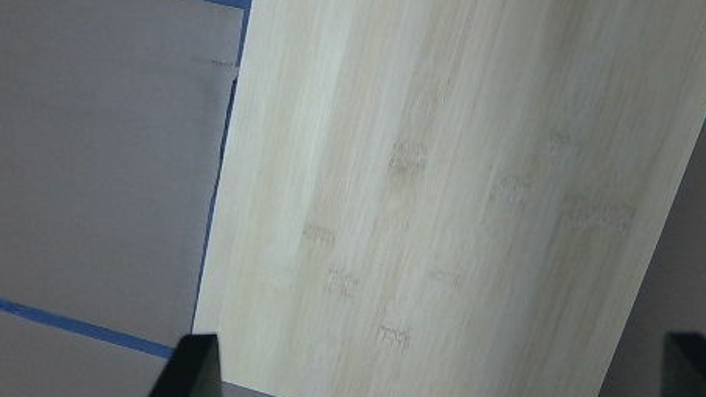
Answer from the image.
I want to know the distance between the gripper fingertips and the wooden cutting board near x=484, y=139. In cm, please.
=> Approx. 23.3 centimetres.
